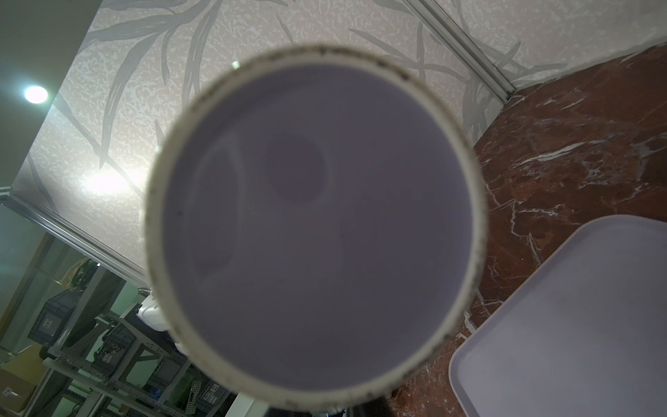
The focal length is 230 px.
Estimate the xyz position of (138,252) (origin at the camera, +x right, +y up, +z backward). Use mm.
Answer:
(-551, -116, -695)

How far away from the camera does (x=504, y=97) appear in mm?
641

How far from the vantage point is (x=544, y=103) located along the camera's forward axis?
0.480 meters

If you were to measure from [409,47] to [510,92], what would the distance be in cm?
29.6

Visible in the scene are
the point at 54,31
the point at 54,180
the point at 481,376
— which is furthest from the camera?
the point at 54,180

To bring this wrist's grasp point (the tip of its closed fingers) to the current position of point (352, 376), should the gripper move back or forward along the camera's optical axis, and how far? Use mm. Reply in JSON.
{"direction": "back", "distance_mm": 33}

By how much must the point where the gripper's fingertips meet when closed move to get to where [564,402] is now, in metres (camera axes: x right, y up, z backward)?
(0.227, -0.118, -0.126)

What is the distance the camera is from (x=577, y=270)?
27.0 cm

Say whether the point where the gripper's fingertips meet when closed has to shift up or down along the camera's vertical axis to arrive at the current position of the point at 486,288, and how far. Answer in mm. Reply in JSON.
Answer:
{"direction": "down", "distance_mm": 61}

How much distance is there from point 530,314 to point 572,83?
440 mm

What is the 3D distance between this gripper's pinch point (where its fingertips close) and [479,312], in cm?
34.7

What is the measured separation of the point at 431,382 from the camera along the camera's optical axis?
341mm

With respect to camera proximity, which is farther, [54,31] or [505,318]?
[54,31]

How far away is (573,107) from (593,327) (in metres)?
0.375

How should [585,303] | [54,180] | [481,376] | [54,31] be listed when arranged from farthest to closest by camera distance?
[54,180]
[54,31]
[481,376]
[585,303]

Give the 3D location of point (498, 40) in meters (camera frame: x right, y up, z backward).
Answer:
(0.411, 0.377, -0.554)

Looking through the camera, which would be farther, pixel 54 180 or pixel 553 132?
pixel 54 180

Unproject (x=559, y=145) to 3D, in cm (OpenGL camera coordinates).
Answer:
(39.3, 10.2, -39.2)

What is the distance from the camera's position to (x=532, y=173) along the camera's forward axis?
0.404m

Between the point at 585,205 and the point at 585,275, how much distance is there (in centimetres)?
9.9

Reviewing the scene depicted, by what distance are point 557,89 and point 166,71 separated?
89.3cm

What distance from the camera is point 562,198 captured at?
336mm

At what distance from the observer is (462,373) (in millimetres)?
310

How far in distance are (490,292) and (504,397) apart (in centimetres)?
12.5

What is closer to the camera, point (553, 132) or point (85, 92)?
point (553, 132)

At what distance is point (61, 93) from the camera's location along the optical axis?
0.600 m

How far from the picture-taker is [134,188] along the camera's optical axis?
2.161 ft
